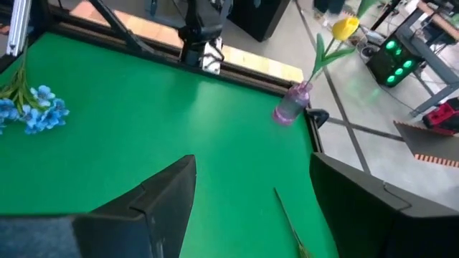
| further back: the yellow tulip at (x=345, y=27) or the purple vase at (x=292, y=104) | purple vase |
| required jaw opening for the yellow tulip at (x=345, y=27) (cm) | 3 |
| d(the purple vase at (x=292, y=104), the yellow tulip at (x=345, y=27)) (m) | 0.24 |
